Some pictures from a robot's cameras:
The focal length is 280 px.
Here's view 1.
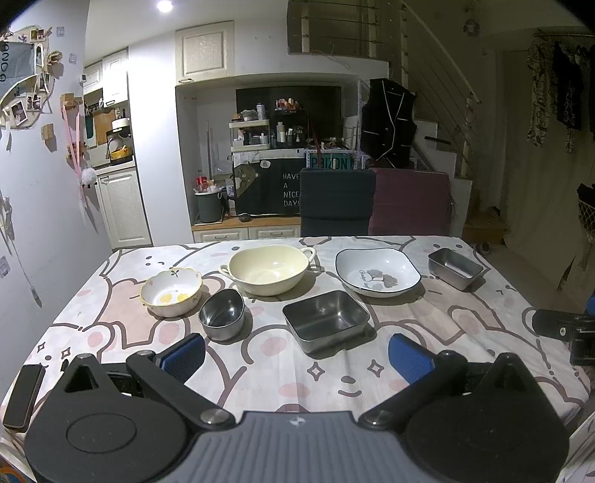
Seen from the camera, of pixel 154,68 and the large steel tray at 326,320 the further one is pixel 154,68.
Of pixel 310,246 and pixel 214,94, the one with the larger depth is pixel 214,94.
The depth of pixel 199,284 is 60 centimetres.
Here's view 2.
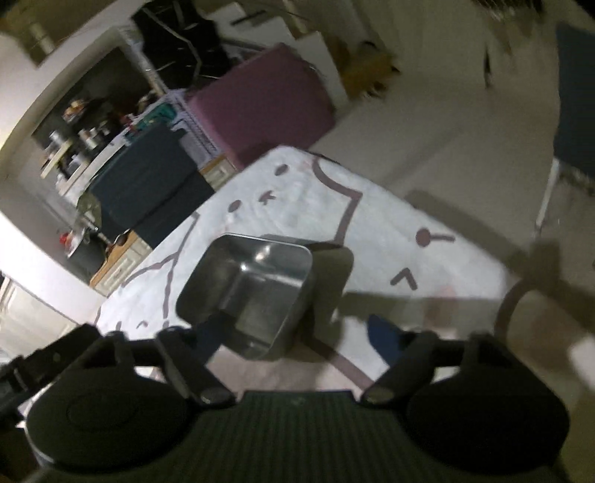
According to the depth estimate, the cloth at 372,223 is 27 centimetres from the camera.
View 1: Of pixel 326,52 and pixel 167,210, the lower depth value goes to pixel 326,52.
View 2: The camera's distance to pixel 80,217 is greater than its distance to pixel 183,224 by 130 centimetres.
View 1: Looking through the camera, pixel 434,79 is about 172 centimetres away.
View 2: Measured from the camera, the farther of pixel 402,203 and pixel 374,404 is pixel 402,203.
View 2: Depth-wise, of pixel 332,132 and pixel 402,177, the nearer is pixel 402,177.
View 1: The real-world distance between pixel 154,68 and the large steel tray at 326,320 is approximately 231 centimetres.
